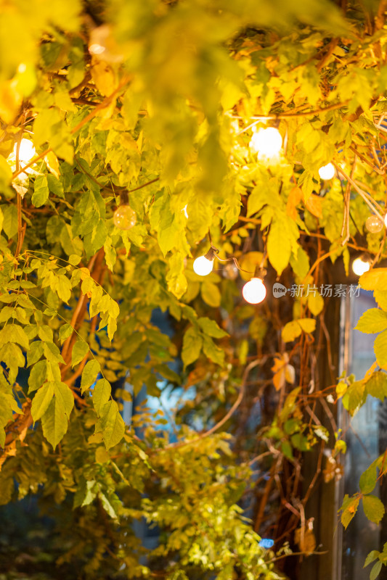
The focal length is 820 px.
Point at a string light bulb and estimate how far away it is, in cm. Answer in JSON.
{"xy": [255, 287], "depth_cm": 132.3}
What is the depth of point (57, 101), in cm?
94.0
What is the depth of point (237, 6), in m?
0.819
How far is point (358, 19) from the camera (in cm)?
98.3
